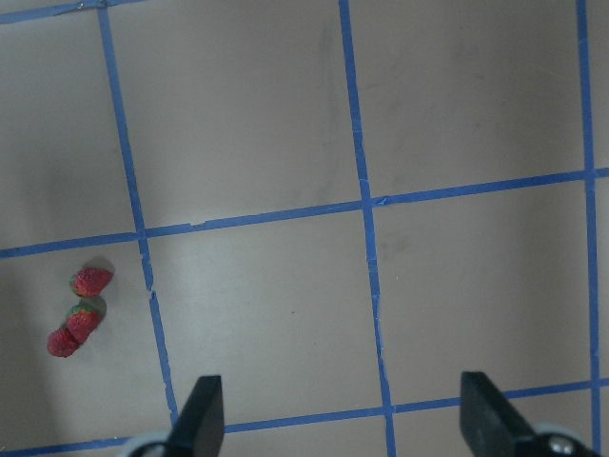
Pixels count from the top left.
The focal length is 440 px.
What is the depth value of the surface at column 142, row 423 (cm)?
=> 50.7 centimetres, roughly.
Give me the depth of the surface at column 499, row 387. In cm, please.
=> It's roughly 50.2 centimetres from the lens.
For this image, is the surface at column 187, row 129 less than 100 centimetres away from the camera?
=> Yes.
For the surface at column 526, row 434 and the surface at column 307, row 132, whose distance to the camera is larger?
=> The surface at column 307, row 132, by depth.
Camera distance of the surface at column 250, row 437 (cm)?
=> I'd estimate 51.2 centimetres.
